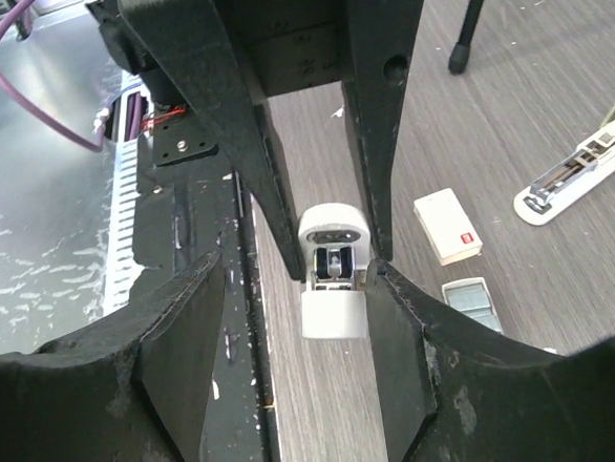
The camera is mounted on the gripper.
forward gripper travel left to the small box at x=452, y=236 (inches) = 4.7
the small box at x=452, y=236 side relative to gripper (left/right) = right
